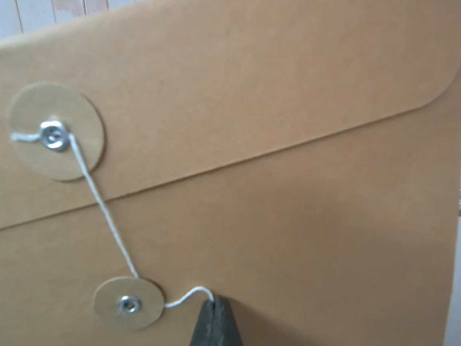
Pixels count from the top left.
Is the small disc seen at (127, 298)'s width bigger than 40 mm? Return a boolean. False
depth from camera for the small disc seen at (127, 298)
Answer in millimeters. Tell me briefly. In camera coordinates, the small disc seen at (127, 298) has a depth of 89 mm.
